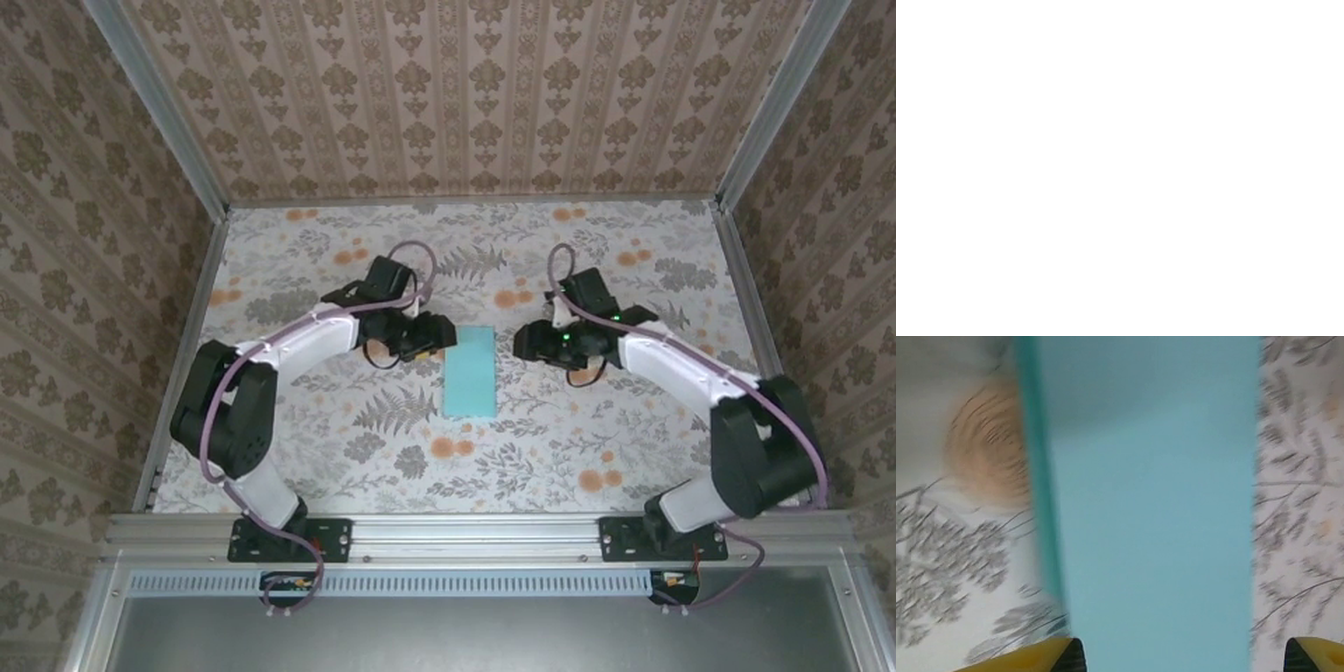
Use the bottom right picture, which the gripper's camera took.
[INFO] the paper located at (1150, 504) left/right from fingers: 0.011 meters to the left
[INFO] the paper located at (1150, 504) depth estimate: 0.162 meters
